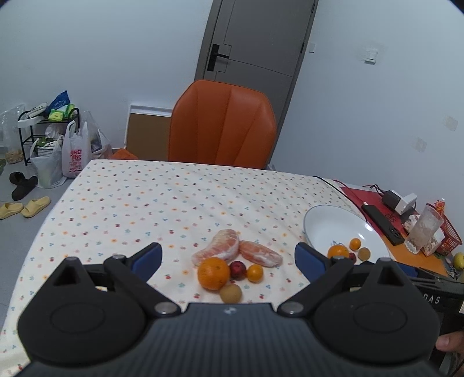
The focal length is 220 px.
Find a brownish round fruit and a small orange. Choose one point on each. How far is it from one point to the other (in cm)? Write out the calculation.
Brownish round fruit: pixel (364, 253), depth ≈ 35.0 cm
Small orange: pixel (213, 274), depth ≈ 24.9 cm
Difference in the image plane ≈ 28.5 cm
Depth difference = 35.0 - 24.9 = 10.1 cm
Total distance = √(difference in the image plane² + depth difference²) = √(28.5² + 10.1²) = 30.2 cm
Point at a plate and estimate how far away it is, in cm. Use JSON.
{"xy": [327, 225], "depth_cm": 41.8}
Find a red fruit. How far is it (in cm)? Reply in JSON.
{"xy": [237, 267], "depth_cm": 28.3}
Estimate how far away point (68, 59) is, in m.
1.164
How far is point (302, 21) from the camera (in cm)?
138.0
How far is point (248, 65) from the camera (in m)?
1.590
